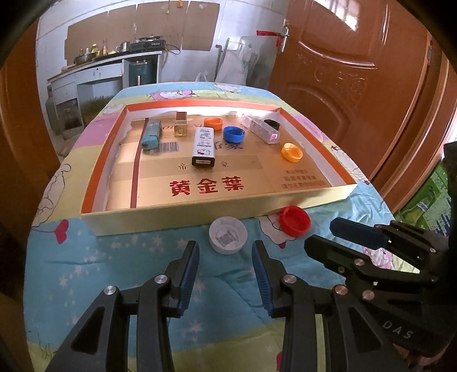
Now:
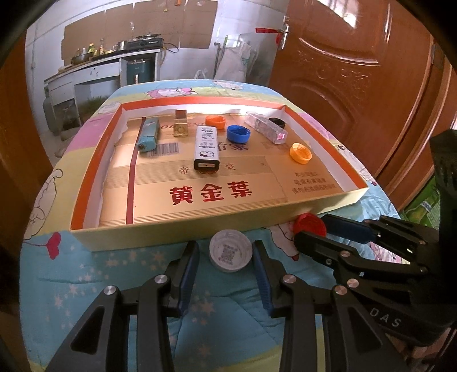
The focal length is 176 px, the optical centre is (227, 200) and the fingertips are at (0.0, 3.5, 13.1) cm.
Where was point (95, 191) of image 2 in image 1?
[103, 183]
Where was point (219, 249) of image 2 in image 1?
[212, 234]
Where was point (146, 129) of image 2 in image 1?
[149, 129]
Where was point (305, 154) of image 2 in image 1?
[296, 153]
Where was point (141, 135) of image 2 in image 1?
[145, 134]
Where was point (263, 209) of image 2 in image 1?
[253, 201]
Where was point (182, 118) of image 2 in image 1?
[182, 119]
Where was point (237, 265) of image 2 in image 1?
[230, 248]
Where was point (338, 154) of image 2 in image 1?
[329, 153]
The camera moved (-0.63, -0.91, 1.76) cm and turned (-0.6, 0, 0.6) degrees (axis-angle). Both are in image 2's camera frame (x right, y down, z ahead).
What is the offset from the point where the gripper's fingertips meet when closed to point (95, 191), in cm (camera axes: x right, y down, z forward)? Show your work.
In image 1: (103, 183)
Lens distortion: too large to triangulate
Depth ≈ 12.6 cm
Right of the camera ≈ -11.8 cm
Down from the camera ≈ -0.8 cm
Offset = (right, down, depth) - fingertips = (-11.8, -0.8, 12.6) - (0.0, 3.5, 13.1) = (-11.8, -4.3, -0.5) cm
Would closing now pinch that exact spot? no
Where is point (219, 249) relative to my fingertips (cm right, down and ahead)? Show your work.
In image 1: (212, 234)
Lens distortion: small
Without the rotation = (212, 234) rotated by (0.6, 0, -0.6) degrees = (212, 232)
Parallax in y = 232 - 249 = -17 px
Pixels from centre = 232 - 200 = 32 px
Depth = (focal length · move down - pixels from centre · move ahead) / parallax = (176 · (-0.91) - 32 · 1.76) / (-17) = (-160.16 - 56.32) / (-17) = -216.48 / (-17) = 12.7 cm
Right of the camera ≈ -0.6 cm
Down from the camera ≈ 3.7 cm
Offset = (right, down, depth) - fingertips = (-0.6, 3.7, 12.7) - (0.0, 3.5, 13.1) = (-0.6, 0.2, -0.4) cm
Would closing now pinch that exact spot? yes
